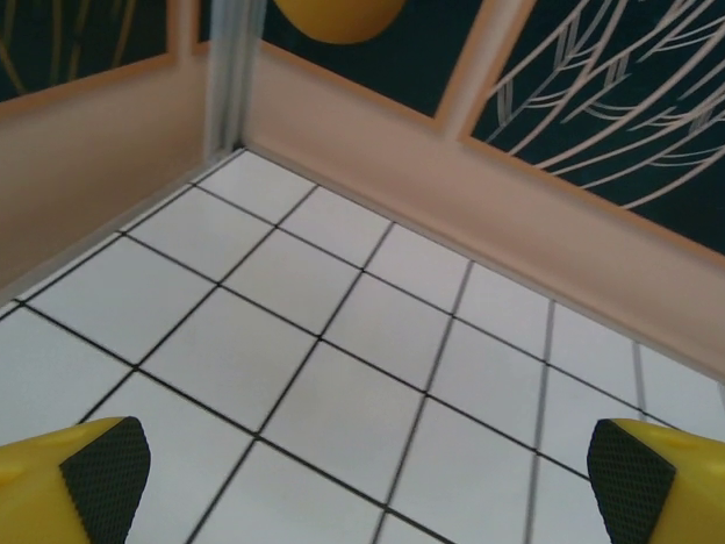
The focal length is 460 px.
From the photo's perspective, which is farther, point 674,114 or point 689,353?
point 689,353

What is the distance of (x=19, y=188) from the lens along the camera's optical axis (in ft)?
1.115

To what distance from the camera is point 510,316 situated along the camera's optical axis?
477 mm

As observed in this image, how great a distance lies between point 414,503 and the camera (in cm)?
31.3

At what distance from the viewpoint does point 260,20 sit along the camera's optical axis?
0.489 meters

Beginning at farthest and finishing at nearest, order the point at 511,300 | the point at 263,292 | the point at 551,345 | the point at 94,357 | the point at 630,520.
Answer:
the point at 511,300 > the point at 551,345 > the point at 263,292 > the point at 94,357 > the point at 630,520

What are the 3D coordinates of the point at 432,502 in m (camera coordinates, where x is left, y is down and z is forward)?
(-0.049, 0.160, 0.317)

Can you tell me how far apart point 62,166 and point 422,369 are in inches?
13.41

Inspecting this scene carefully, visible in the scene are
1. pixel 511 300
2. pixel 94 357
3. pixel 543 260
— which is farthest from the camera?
pixel 543 260

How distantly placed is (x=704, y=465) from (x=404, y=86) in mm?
469

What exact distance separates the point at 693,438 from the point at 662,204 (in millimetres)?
457

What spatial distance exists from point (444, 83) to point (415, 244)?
0.171 metres

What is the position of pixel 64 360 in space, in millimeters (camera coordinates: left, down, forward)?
(205, 61, 313)

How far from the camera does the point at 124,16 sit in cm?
37.3

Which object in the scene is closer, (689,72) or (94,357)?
(94,357)

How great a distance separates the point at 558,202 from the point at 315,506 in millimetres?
384

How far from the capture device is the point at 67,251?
1.278 feet

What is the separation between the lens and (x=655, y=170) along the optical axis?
440mm

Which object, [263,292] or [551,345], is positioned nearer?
[263,292]

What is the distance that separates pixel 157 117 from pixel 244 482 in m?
0.351

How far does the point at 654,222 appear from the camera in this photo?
1.530ft

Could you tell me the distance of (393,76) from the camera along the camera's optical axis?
47.9 centimetres

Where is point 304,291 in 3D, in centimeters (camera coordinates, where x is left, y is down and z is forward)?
(5.3, 1.8, 42.2)
